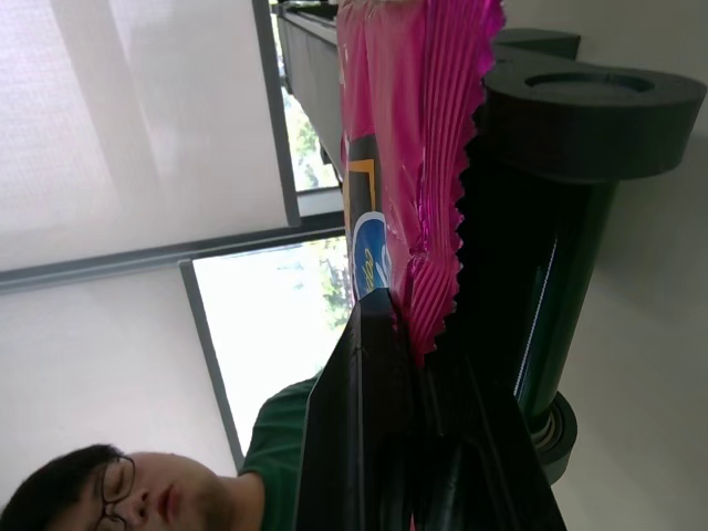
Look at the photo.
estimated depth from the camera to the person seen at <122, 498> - 552 millimetres
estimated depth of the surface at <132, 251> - 930 millimetres
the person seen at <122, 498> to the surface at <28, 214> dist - 608 millimetres
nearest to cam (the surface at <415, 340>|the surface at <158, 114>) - the surface at <415, 340>
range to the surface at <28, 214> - 849 millimetres
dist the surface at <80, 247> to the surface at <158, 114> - 323 millimetres
